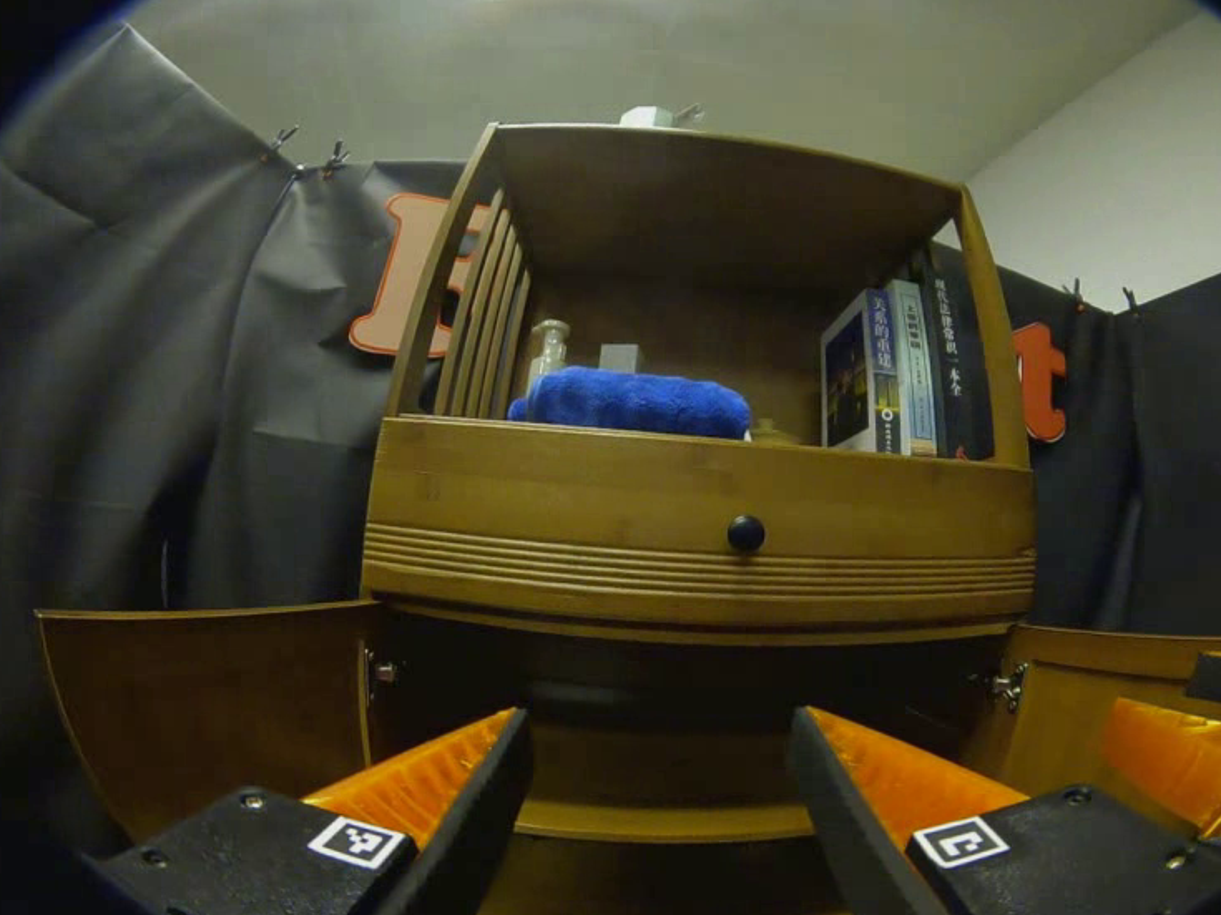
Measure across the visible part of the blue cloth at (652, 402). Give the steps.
True size ≈ 16.6 cm
Edge pixels: (535, 392), (750, 411)
Apparent size = √((750 − 535)² + (411 − 392)²) = 216 px
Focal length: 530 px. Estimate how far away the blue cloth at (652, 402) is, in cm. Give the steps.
Depth = focal length × true size / apparent size = 530 × 16.6 / 216 = 40.7 cm
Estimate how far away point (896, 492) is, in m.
0.35
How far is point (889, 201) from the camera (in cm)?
52.8
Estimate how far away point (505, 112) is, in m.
0.95
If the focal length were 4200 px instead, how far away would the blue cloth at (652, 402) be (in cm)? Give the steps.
Depth = focal length × true size / apparent size = 4200 × 16.6 / 216 = 322.8 cm
